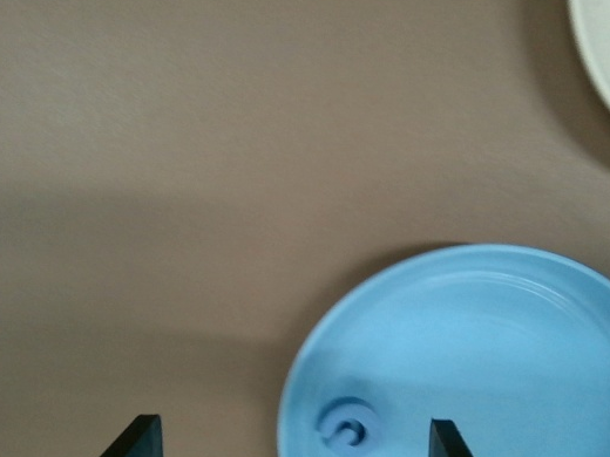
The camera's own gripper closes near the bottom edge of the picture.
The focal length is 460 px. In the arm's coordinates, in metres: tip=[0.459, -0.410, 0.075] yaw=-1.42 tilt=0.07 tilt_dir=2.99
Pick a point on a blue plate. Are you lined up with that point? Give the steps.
Blue plate: pixel (513, 342)
Spot straight below the gripper: (307, 374)
Gap right in the image ≈ 0.107 m
Gap up in the image ≈ 0.010 m
Image right, in the arm's axes = (cos(yaw), sin(yaw)) = (cos(-1.42), sin(-1.42)) = (0.150, -0.989)
Image up, in the arm's axes = (-sin(yaw), cos(yaw)) = (0.989, 0.150)
Move = gap right × image right + gap up × image up = 0.107 × (0.150, -0.989) + 0.010 × (0.989, 0.150) = (0.026, -0.104) m
New position = tip + move = (0.459, -0.410) + (0.026, -0.104) = (0.485, -0.514) m
Length of the move = √(0.026² + (-0.104)²) = 0.107 m
Lined up (within 0.02 m)? 0.107 ≥ 0.02, so no
